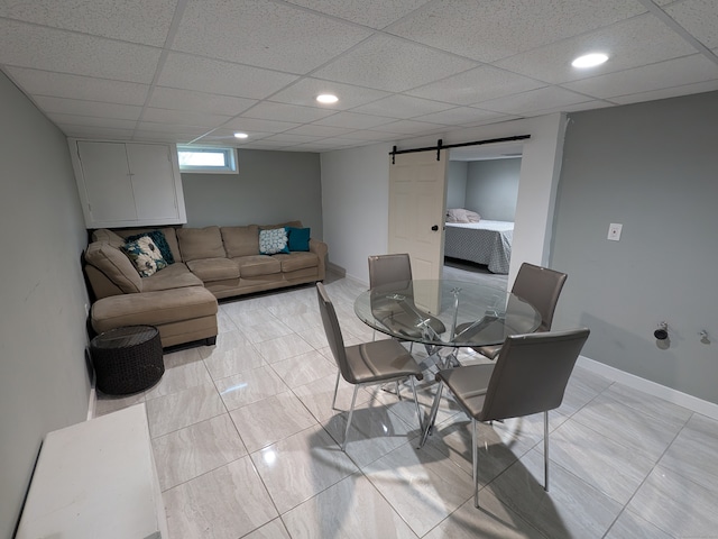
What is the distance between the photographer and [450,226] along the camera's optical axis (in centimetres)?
611

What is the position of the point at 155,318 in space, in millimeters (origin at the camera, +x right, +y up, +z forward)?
(-1725, -413, 2740)

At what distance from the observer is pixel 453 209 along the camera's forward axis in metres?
6.95

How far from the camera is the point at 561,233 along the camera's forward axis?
2688 millimetres

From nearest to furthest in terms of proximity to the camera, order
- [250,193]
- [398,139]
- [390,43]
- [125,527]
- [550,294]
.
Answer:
[125,527] → [390,43] → [550,294] → [398,139] → [250,193]

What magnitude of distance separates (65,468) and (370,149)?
13.7 ft

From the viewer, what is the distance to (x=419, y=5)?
99 cm

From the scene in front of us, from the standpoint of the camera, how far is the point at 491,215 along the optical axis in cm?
714

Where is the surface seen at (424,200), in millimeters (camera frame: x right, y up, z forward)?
(743, 781, 3662)

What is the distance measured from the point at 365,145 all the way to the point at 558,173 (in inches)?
100

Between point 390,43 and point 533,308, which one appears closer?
point 390,43

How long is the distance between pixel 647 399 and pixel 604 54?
2309 millimetres

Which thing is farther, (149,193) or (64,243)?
(149,193)

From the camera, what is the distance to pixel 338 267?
5633 mm

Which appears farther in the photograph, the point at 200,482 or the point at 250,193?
the point at 250,193

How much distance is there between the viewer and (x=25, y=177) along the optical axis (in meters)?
1.63

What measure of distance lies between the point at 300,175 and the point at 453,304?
3.82m

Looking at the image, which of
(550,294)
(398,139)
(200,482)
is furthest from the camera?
(398,139)

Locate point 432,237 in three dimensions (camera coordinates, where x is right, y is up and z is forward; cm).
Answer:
(83, 36, 366)

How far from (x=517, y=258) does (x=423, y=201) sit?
1217mm

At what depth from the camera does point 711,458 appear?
1806 mm

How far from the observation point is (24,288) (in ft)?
4.30

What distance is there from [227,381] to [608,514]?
7.98ft
